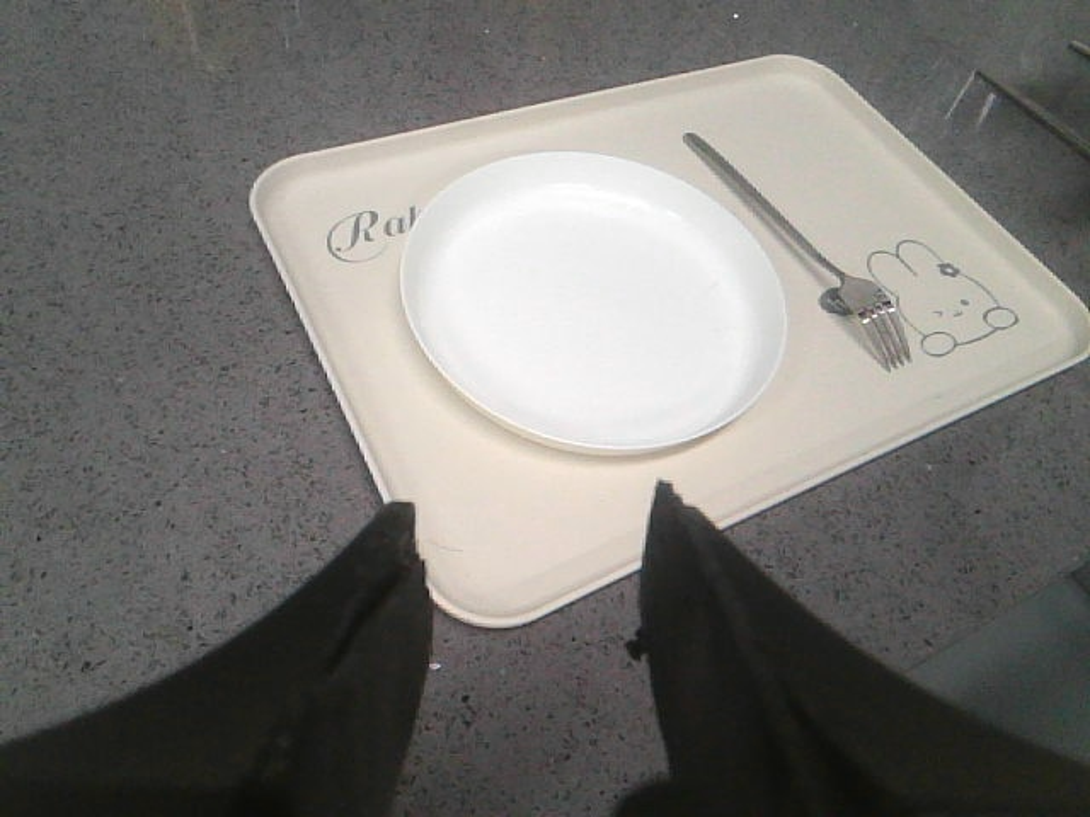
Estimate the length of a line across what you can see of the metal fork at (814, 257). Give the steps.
True span ~ 17.7 cm
Edges: (694, 133), (910, 355)
Span in pixels = sqrt((910 - 694)**2 + (355 - 133)**2) = 310 px
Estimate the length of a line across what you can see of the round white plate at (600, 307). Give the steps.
True span ~ 18.1 cm
Edges: (406, 250), (781, 357)
Span in pixels = sqrt((781 - 406)**2 + (357 - 250)**2) = 390 px
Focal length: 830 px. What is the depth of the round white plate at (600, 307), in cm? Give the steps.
Depth = focal length * true span / span in pixels = 830 * 18.1 / 390 = 38.5 cm
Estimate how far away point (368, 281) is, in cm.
39.8
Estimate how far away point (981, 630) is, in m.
0.335
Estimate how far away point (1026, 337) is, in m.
0.431
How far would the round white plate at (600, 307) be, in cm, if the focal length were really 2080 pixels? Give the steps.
Depth = focal length * true span / span in pixels = 2080 * 18.1 / 390 = 96.5 cm
